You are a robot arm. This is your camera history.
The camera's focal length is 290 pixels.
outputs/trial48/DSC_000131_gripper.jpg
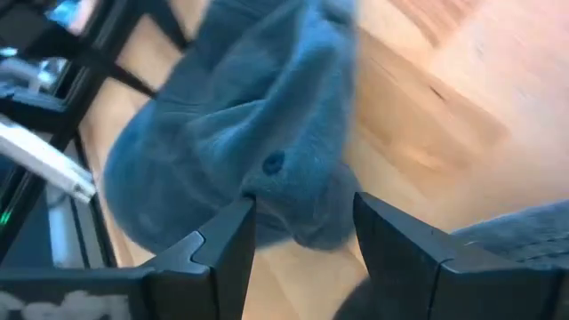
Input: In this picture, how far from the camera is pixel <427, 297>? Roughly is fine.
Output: 0.06 m
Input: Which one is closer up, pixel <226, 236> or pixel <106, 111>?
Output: pixel <226, 236>
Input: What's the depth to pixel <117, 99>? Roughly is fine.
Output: 0.31 m
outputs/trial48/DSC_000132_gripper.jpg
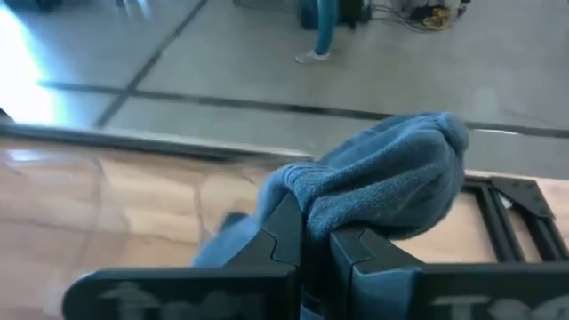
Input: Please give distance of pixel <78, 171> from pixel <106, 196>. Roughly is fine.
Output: 0.08 m
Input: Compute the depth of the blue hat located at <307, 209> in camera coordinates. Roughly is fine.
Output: 0.09 m
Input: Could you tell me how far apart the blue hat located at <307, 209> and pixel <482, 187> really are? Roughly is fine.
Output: 0.43 m
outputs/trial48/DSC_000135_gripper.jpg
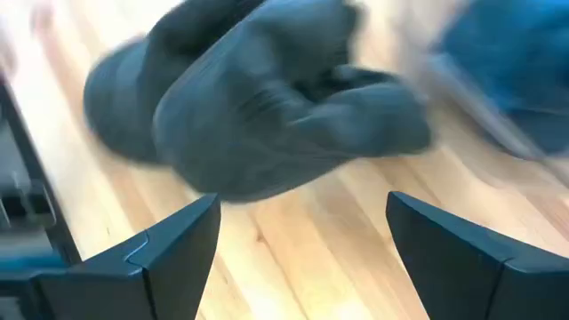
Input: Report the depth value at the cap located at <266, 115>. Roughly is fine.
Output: 0.18 m
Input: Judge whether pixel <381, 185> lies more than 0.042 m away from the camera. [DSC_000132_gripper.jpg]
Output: yep
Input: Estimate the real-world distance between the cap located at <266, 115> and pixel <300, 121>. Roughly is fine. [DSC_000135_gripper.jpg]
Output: 0.02 m
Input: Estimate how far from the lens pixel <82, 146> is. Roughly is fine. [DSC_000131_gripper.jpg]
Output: 0.34 m
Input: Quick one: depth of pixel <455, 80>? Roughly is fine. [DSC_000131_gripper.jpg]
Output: 0.13 m
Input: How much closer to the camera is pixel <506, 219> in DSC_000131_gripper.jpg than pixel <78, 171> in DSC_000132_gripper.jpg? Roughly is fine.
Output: 0.33 m
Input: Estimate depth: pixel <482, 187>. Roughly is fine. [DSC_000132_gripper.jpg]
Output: 0.41 m
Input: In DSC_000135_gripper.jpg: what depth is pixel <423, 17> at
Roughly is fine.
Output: 0.26 m
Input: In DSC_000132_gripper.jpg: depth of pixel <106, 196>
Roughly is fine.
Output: 0.41 m
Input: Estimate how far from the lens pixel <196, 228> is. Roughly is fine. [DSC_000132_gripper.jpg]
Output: 0.38 m
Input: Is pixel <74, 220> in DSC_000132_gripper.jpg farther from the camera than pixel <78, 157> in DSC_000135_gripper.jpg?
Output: yep
